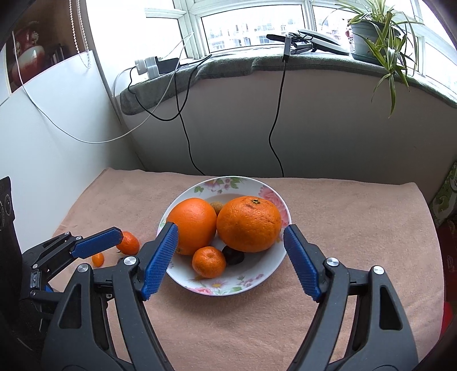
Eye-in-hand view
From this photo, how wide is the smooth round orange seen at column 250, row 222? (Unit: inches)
Probably around 2.7in.
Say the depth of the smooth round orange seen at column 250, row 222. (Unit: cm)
It's roughly 16.6cm from the lens.
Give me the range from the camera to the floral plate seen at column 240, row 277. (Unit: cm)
About 17.0cm from the camera.
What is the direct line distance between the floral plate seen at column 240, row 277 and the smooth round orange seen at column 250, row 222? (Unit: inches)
roughly 2.6in
